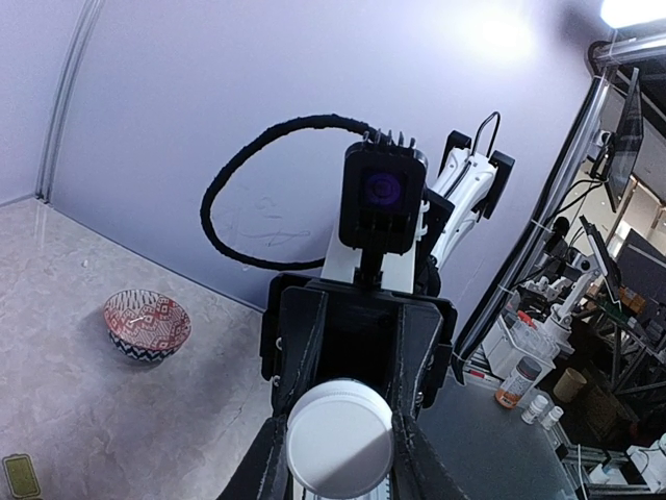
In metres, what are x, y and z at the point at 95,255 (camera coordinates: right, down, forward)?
(-0.427, 0.009, 0.563)

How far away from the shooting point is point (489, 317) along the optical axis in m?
0.698

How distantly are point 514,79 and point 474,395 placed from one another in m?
0.620

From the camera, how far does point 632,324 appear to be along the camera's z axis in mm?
2733

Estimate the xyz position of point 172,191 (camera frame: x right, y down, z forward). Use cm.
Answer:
(-32.2, -11.8, 67.8)

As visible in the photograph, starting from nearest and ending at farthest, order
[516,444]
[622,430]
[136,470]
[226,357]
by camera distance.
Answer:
[136,470] → [226,357] → [516,444] → [622,430]

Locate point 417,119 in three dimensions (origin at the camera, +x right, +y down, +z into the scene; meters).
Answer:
(0.148, -0.232, 0.613)

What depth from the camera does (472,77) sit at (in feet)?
1.905

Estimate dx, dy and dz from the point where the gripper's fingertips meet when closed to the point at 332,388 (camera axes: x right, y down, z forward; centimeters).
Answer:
(-0.2, -1.5, -0.2)

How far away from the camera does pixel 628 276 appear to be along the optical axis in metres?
3.107

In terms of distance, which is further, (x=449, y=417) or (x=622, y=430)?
(x=622, y=430)

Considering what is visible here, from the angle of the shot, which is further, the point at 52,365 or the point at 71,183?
the point at 71,183

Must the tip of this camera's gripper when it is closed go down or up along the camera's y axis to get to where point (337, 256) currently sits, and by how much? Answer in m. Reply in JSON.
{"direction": "up", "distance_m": 0.047}

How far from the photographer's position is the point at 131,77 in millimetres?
606

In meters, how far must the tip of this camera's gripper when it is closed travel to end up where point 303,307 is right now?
0.073

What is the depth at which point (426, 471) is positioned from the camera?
65mm

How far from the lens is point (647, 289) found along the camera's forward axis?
110.26 inches

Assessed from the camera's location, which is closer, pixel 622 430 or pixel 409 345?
pixel 409 345

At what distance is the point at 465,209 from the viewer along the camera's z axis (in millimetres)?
399

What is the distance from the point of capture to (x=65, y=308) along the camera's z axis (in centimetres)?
41.8

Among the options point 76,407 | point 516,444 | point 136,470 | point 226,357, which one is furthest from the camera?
point 516,444

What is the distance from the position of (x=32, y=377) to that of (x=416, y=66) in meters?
0.730

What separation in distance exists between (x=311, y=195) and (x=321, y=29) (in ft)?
1.001

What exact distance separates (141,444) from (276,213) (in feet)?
1.541

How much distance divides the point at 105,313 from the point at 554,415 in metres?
0.830

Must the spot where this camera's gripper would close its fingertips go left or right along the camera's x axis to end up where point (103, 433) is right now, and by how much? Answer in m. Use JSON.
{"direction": "left", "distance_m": 0.242}

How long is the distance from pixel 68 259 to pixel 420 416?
0.648 meters
